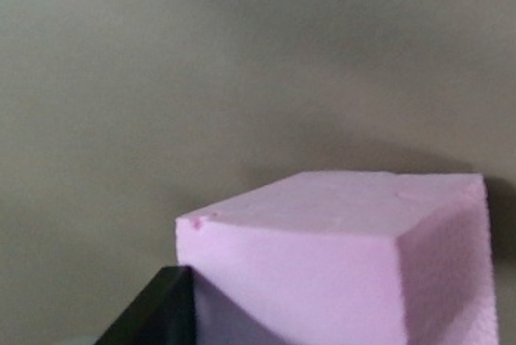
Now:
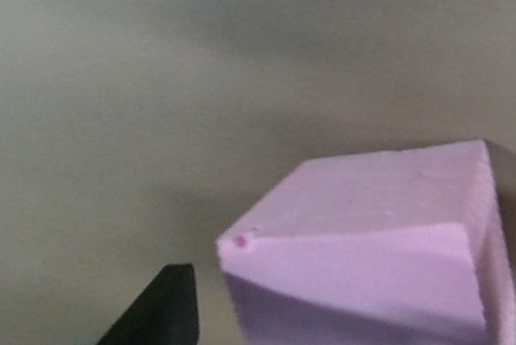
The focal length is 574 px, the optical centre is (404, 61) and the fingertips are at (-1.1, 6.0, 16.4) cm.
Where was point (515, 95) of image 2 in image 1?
out of view
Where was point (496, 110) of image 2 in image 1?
[503, 134]
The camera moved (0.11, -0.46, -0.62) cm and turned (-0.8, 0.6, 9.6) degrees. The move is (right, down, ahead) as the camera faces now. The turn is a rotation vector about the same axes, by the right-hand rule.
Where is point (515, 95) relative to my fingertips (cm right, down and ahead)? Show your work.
Match in image 1: out of view, so can't triangulate
Estimated depth ≈ 17.8 cm
Right of the camera = (x − centre x) × depth ÷ focal length = (515 − 404) × 17.8 ÷ 574 = 3.4 cm
Down from the camera = (y − centre y) × depth ÷ focal length = (95 − 61) × 17.8 ÷ 574 = 1.1 cm
From the fingertips = (right, down, depth) − fingertips = (3.4, 1.1, 17.8) − (-1.1, 6.0, 16.4) = (4.5, -4.9, 1.4) cm
Would closing now pinch that exact spot? no
